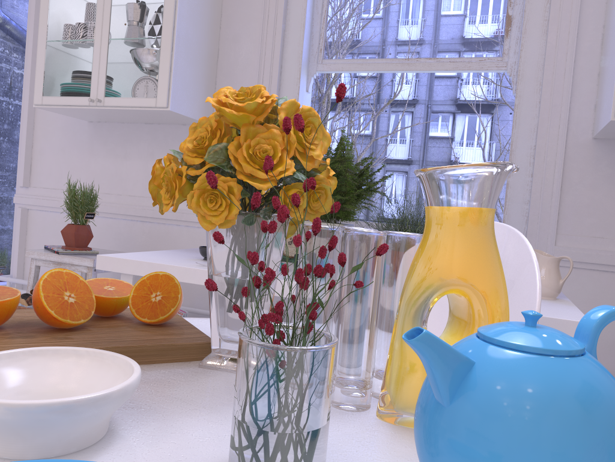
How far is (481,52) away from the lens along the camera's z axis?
8.19ft

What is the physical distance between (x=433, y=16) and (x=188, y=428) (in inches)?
99.3

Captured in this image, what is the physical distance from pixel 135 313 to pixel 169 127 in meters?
2.33

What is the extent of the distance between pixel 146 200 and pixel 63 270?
2333 mm

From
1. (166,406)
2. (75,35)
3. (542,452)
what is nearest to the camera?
(542,452)

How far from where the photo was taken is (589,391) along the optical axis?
31cm

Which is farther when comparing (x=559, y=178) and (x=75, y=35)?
(x=75, y=35)

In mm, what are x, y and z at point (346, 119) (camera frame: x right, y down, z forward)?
(445, -1260, 6022)

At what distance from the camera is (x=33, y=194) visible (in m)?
3.22

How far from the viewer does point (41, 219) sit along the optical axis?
3210 mm

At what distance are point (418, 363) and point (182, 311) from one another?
2.10 m

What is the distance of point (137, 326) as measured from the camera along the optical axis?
722 mm

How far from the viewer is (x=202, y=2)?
2612mm

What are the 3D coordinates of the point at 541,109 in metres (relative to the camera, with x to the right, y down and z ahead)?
(1.00, -0.52, 2.27)

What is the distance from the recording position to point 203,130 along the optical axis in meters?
0.61

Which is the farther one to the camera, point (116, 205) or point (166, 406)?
point (116, 205)

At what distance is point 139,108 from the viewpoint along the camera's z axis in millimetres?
2504

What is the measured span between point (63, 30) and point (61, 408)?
2730 millimetres

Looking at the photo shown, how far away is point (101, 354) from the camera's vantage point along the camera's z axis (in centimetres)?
50

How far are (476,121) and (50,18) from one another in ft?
13.8

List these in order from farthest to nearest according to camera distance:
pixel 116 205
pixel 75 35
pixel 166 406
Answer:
pixel 116 205 → pixel 75 35 → pixel 166 406

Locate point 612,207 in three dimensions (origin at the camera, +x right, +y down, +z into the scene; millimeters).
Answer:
(1253, -97, 2184)

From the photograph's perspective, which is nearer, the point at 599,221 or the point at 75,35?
the point at 599,221
